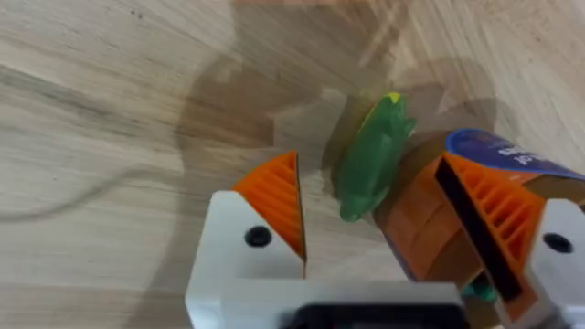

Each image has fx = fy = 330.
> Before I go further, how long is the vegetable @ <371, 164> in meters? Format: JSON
{"answer_m": 0.093}
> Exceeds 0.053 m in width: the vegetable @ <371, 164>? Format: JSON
{"answer": false}
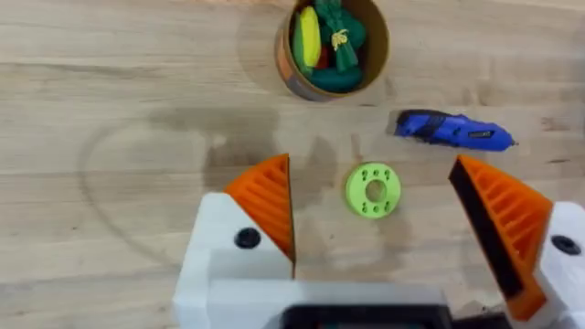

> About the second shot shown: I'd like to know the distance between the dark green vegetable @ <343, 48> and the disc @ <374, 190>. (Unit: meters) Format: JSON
{"answer_m": 0.233}
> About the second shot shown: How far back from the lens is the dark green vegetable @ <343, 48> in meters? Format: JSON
{"answer_m": 0.423}
